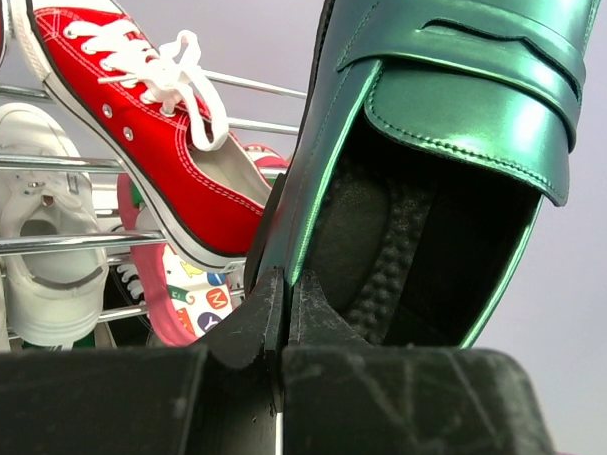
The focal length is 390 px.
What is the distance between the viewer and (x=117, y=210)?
43.0 centimetres

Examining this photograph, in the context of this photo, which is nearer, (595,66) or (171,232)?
(171,232)

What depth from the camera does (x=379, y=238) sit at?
0.646ft

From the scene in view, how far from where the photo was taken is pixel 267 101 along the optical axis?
541 mm

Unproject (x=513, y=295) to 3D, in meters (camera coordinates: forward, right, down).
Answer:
(0.623, 0.340, 0.110)

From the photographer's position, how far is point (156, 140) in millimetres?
246

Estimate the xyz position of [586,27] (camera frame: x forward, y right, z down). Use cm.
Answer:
(14.4, 10.6, -7.5)

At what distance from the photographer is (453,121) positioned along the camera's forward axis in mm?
127

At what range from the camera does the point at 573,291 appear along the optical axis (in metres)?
0.570

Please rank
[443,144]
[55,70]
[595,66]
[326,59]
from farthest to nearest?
[595,66], [55,70], [326,59], [443,144]

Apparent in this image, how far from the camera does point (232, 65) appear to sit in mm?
499

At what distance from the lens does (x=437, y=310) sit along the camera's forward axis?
181mm

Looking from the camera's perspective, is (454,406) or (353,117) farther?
(353,117)

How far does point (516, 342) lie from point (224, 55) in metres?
0.613

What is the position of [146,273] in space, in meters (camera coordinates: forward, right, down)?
(0.388, -0.156, 0.046)

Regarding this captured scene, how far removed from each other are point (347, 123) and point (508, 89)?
0.054 meters

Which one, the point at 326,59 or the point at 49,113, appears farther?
the point at 49,113

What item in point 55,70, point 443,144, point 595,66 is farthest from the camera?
point 595,66

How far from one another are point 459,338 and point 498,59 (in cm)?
11.0

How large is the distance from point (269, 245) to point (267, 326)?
0.062 metres

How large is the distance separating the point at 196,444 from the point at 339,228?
16.0cm

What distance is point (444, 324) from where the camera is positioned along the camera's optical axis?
0.176m
